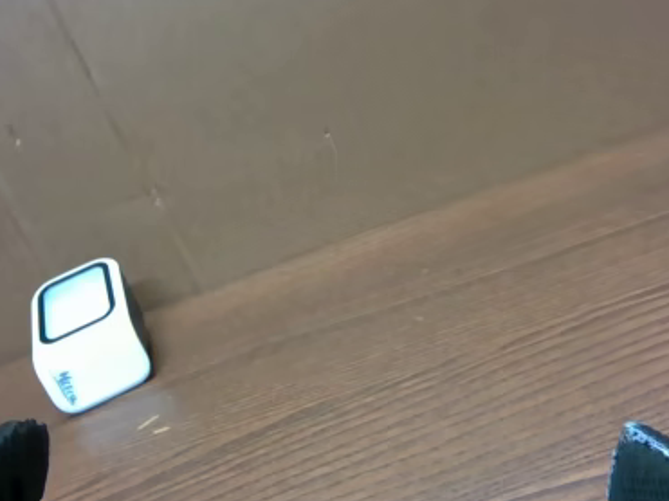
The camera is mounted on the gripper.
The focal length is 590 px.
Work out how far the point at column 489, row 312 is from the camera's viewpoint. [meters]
0.441 meters or so.
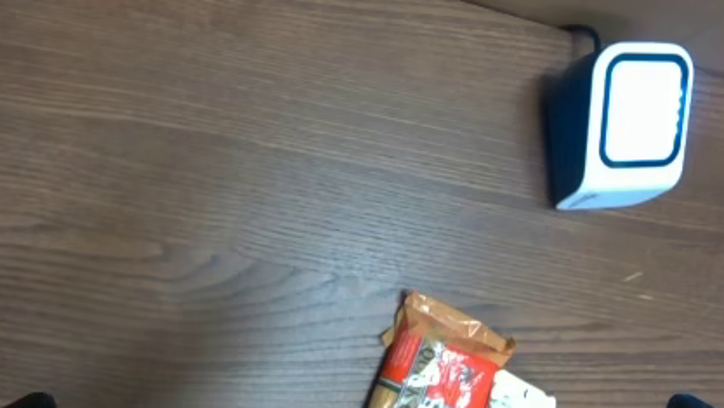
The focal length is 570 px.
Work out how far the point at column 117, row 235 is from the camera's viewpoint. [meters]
0.408 meters or so.
